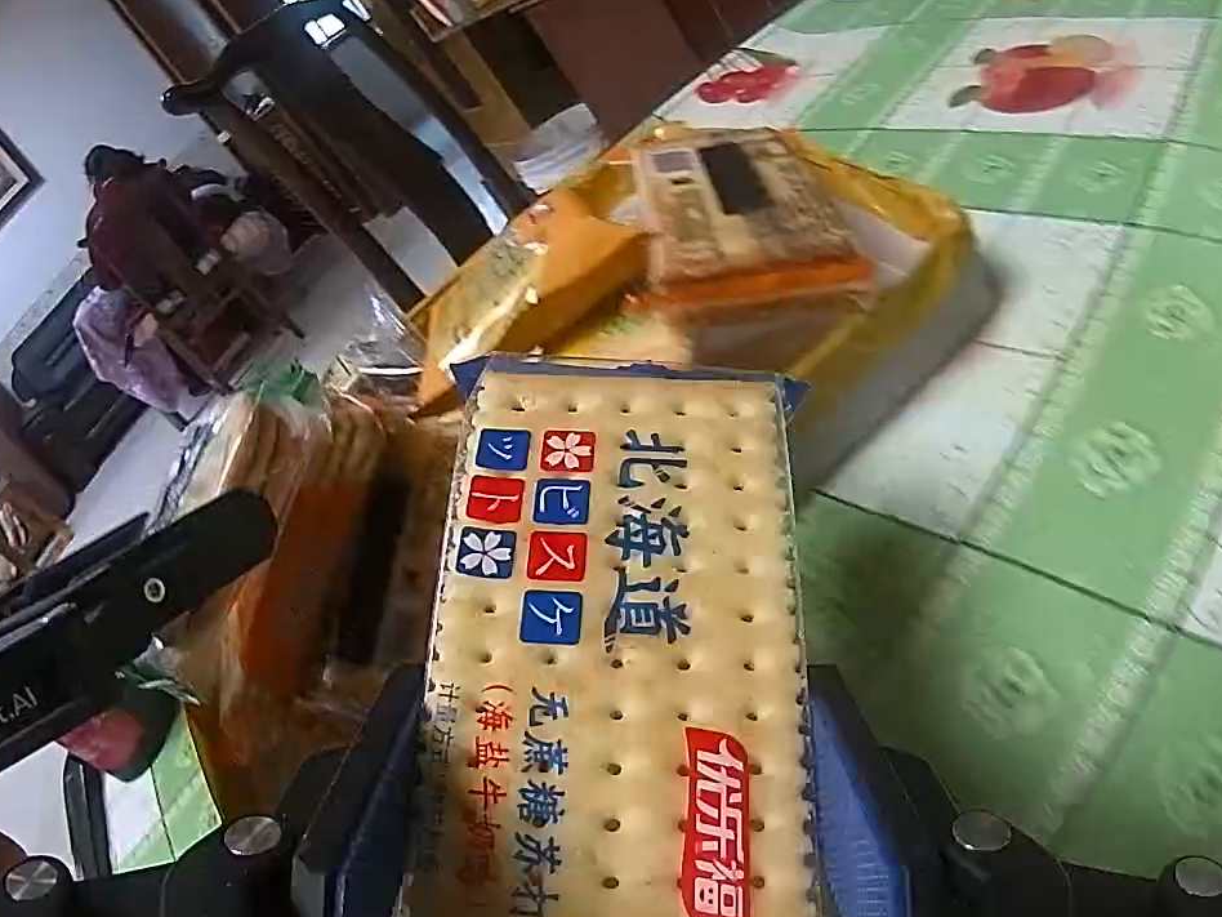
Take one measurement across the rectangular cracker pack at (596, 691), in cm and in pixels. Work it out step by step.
True size ≈ 5.5 cm
Endpoints: (426, 680), (803, 705)
Size in pixels = √((803 − 426)² + (705 − 680)²) = 378 px
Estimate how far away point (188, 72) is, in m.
3.992
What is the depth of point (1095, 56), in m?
0.283
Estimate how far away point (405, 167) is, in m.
1.028
